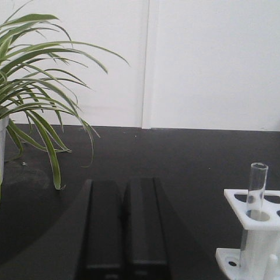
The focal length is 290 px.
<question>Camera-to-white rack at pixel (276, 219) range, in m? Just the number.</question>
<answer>0.307</answer>
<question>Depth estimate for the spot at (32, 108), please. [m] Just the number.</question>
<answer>0.471</answer>
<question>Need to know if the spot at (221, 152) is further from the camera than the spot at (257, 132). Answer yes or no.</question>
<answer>no</answer>
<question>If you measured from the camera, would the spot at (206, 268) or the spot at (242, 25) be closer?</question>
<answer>spot at (206, 268)</answer>
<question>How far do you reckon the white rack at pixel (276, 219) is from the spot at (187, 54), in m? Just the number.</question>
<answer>0.604</answer>
